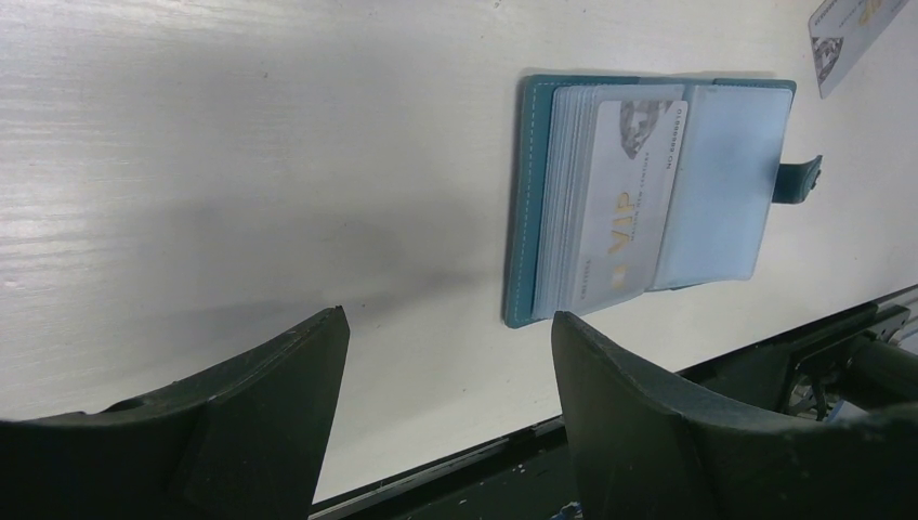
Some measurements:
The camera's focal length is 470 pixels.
(1) How far do the arm's fingertips sit from the silvery credit card located at (639, 125)? I need it in mm. Return JSON.
Solution: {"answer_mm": 107}
